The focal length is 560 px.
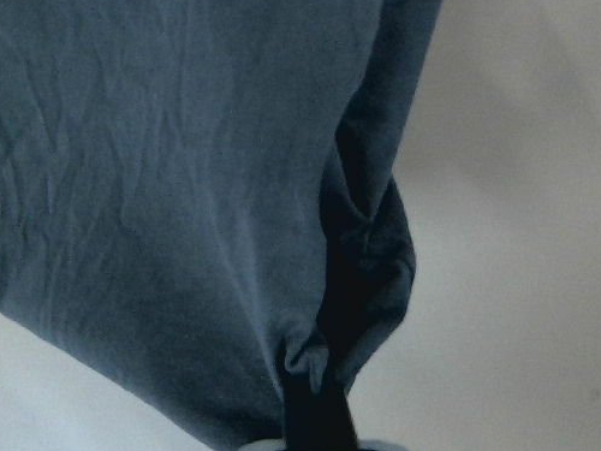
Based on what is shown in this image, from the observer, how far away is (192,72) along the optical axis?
19.0 cm

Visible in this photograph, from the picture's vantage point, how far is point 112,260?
22.8 cm

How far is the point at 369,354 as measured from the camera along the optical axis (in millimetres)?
161

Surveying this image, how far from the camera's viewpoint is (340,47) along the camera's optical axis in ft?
0.576

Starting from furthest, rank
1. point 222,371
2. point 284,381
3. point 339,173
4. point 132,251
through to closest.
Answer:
point 132,251, point 222,371, point 339,173, point 284,381

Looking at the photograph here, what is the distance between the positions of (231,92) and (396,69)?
54mm

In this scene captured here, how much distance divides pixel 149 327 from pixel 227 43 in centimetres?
11.4

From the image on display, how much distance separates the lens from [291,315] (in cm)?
16.4

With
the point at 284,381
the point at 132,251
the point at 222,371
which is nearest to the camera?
the point at 284,381

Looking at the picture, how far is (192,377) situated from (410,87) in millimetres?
128

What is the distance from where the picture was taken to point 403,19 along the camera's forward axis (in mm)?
177

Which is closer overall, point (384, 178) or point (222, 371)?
point (384, 178)

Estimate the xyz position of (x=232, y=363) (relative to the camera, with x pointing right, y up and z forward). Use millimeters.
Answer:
(-24, -49, 197)

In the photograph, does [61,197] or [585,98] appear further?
[61,197]

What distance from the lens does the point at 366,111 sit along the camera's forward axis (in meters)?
0.180

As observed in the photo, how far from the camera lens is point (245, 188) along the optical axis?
7.08 inches

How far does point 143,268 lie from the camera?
22.2 centimetres

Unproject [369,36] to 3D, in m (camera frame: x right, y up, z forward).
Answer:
(0.022, 0.059, 0.175)

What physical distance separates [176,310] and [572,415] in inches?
6.39

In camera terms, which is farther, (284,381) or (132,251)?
(132,251)

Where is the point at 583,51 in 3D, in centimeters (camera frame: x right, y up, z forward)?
(9.4, 5.8, 18.8)

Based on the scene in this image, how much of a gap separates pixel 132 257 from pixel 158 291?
0.060 feet

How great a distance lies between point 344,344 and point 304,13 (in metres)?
0.104
